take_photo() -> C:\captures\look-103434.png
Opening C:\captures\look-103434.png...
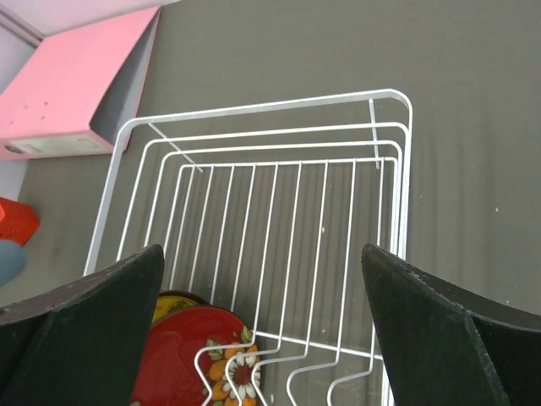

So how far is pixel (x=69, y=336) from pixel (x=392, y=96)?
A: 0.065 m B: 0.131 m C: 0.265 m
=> C
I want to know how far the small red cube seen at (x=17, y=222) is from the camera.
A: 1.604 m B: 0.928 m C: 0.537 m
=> C
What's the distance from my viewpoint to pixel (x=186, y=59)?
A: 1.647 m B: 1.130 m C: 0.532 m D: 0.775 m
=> C
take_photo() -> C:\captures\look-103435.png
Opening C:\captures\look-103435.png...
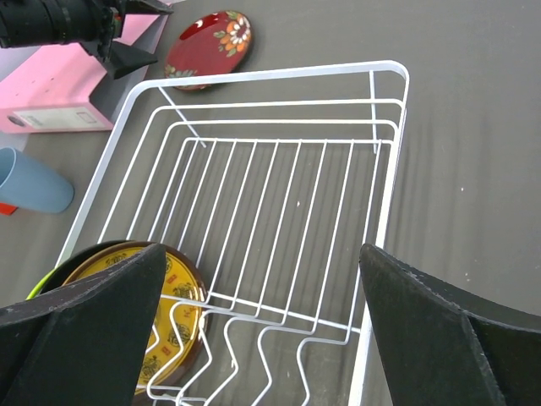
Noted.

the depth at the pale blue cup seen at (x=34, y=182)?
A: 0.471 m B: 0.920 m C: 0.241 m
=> A
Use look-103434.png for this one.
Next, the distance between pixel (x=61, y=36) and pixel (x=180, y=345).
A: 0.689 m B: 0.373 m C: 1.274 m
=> A
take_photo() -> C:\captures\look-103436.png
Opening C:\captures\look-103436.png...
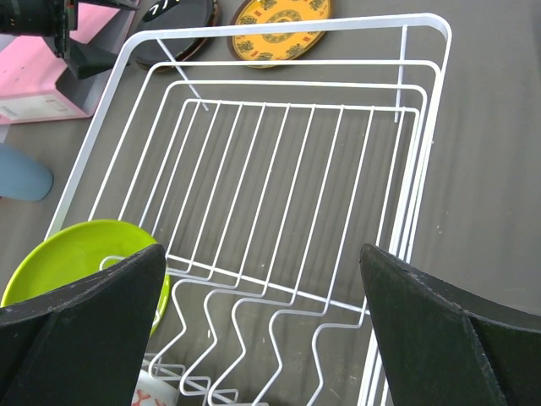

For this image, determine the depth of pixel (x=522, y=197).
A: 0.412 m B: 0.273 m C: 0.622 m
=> B
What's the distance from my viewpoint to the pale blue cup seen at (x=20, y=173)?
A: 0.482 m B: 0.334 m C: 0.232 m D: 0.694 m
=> A
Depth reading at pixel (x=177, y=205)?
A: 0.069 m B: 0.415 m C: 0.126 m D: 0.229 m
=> B
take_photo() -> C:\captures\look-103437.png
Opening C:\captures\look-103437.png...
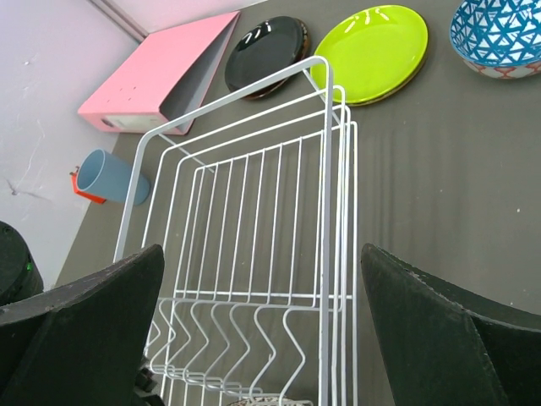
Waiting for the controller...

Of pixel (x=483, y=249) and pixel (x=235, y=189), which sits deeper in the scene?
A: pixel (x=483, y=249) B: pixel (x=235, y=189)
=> B
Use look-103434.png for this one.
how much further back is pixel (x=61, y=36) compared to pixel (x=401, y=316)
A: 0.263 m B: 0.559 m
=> B
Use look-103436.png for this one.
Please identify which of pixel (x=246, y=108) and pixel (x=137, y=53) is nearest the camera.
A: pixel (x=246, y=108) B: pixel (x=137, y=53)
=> A
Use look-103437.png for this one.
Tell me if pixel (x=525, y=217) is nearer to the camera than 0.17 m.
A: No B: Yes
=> A
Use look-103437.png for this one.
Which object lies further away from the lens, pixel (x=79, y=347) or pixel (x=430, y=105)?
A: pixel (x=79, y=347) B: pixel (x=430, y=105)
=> B
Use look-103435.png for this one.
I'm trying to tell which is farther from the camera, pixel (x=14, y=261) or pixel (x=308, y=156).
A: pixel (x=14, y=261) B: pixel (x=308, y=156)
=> A
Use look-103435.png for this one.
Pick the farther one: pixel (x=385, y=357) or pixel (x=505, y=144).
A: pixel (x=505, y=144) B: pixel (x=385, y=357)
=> A
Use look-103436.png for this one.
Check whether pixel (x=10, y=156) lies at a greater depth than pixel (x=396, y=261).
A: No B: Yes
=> B
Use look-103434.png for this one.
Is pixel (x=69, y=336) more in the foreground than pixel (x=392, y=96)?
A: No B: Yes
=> B
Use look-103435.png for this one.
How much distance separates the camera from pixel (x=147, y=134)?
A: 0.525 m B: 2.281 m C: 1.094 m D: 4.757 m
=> A
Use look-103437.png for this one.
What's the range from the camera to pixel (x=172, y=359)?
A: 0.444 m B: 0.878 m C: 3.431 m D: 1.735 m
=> A
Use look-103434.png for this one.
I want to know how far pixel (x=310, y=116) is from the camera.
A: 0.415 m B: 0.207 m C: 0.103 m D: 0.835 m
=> A
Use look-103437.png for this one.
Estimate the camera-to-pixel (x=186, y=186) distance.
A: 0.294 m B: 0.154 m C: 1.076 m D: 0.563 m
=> D
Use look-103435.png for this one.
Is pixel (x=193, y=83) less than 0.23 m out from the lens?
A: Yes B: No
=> B
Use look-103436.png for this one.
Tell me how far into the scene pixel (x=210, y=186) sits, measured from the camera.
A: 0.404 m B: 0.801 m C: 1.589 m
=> A
